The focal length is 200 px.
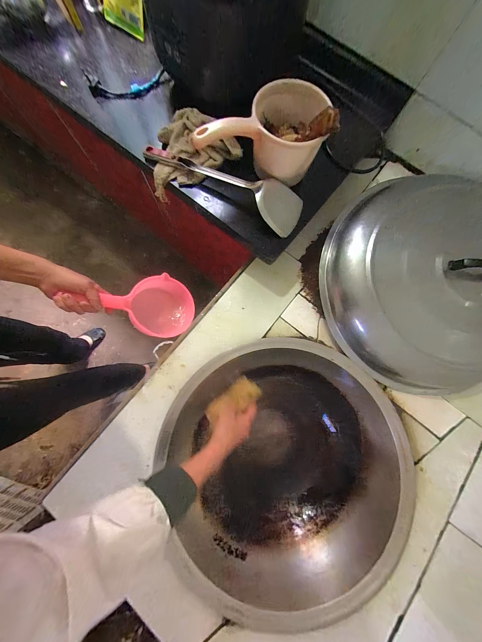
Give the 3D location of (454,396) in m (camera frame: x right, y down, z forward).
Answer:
(0.501, 0.177, 0.479)

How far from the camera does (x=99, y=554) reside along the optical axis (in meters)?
0.242

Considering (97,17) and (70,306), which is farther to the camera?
(97,17)

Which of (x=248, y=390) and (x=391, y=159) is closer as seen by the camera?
(x=248, y=390)

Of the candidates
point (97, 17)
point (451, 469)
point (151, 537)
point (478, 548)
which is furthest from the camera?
point (97, 17)

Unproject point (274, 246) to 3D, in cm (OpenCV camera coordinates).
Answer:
(7.7, -17.5, 47.8)

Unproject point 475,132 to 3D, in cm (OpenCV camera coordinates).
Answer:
(53.6, -43.2, 46.6)

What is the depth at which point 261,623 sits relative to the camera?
39.0 centimetres

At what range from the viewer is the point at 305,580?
42.7 cm

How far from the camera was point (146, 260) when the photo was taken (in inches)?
47.43

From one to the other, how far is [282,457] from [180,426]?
31.8 cm

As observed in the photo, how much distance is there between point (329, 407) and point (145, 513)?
1.510 ft

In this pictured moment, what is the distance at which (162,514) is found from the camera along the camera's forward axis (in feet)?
0.952

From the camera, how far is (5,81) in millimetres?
571

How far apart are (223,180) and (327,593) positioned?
878mm

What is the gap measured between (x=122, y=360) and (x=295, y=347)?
98.8 cm

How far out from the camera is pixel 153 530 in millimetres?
276

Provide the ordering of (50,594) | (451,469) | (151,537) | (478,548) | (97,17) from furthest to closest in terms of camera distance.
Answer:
1. (97,17)
2. (451,469)
3. (478,548)
4. (151,537)
5. (50,594)

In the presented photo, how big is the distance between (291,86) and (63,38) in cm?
66.8

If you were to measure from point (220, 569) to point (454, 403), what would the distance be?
63.4cm

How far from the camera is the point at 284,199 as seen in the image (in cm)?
47.2

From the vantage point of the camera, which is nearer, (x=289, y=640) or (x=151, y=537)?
(x=151, y=537)

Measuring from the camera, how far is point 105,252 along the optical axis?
3.831 ft
